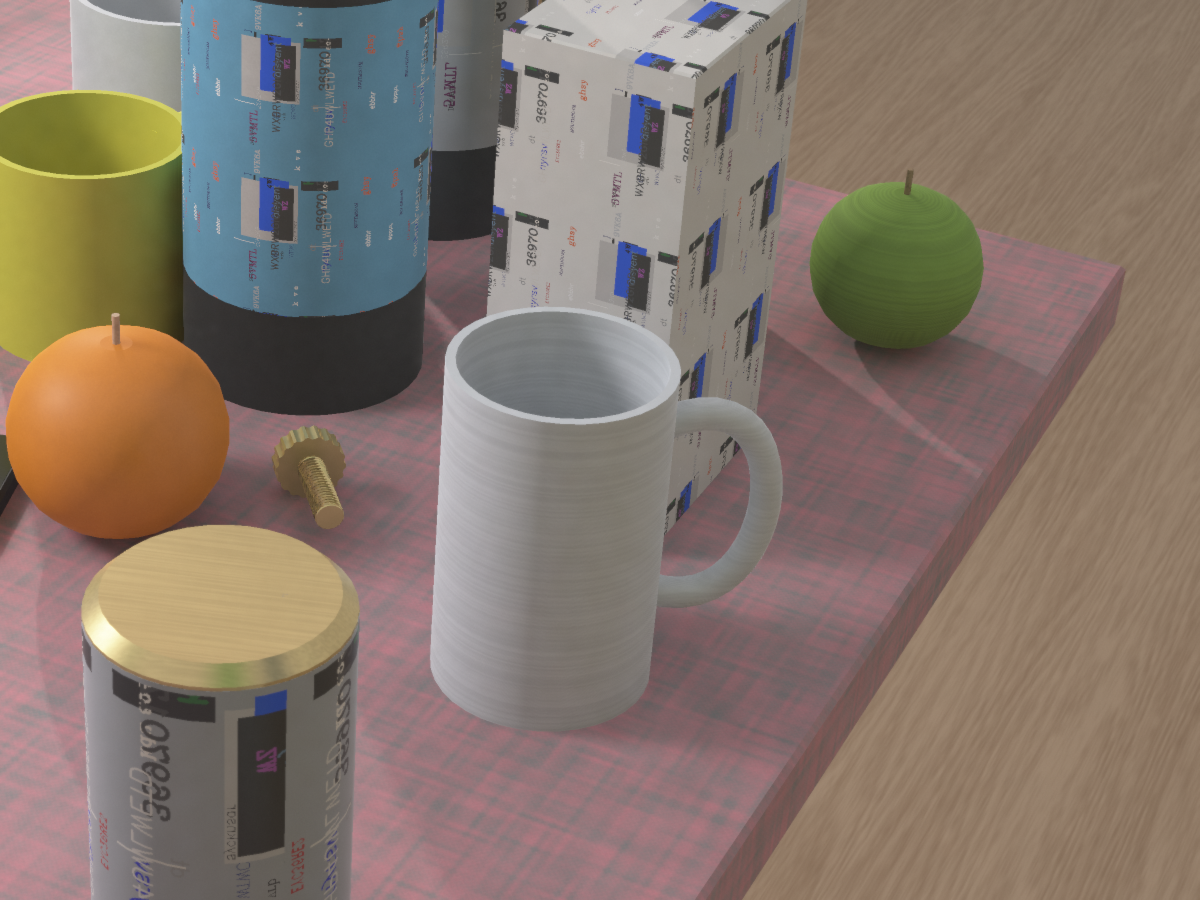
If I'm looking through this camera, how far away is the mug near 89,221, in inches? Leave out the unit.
36.1
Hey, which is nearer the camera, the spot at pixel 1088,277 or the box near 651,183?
box near 651,183
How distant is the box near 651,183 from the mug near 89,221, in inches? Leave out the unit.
8.9
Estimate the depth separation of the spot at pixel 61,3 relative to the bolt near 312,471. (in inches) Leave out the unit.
14.4
